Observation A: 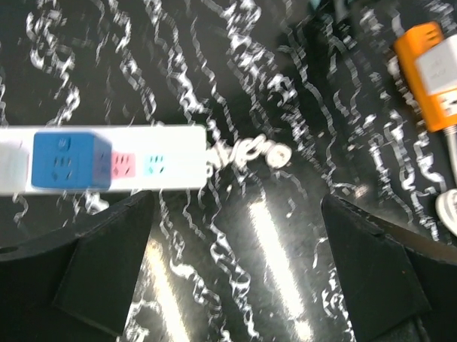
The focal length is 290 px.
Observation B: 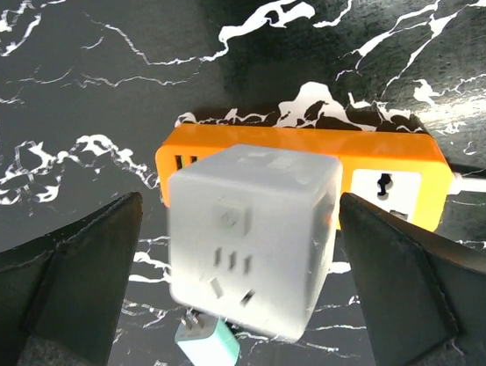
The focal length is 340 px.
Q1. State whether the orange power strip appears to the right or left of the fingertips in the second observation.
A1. right

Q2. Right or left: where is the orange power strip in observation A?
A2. right

